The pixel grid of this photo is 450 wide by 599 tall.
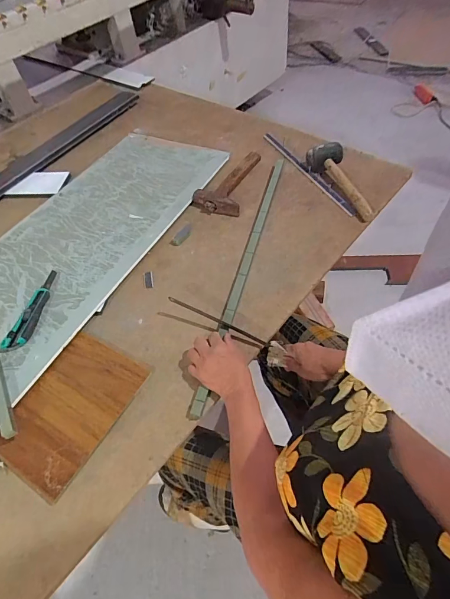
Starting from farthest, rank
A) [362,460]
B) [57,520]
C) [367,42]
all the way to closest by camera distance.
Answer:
[367,42], [57,520], [362,460]

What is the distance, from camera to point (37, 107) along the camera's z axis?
4.037 feet

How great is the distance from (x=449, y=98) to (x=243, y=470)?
7.051 feet

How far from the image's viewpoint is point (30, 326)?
66.6cm

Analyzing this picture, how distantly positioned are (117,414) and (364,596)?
18.75 inches

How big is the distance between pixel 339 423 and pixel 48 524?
45.7 cm

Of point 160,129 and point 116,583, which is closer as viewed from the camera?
point 116,583

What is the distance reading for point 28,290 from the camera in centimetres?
73.7

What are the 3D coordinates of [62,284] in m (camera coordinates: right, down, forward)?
(-0.333, -0.031, 0.732)

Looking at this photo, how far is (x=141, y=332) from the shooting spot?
687 millimetres

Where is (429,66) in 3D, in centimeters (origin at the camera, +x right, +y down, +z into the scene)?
(123.5, -141.0, 215.5)

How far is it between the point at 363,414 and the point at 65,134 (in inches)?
45.96

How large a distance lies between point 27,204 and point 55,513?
76.4 cm

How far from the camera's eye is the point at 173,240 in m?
0.811

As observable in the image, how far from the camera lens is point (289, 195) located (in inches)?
33.62

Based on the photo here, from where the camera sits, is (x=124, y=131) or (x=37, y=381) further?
(x=124, y=131)

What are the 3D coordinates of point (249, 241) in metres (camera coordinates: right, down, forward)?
(0.053, -0.126, 0.773)

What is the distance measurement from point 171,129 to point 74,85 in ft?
1.868

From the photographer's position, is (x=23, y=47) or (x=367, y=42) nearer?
(x=23, y=47)

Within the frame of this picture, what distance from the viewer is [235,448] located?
0.458 meters

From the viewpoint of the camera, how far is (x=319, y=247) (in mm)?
759

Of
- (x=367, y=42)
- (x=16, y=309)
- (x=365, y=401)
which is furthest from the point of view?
(x=367, y=42)

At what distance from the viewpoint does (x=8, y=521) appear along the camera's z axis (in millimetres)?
511
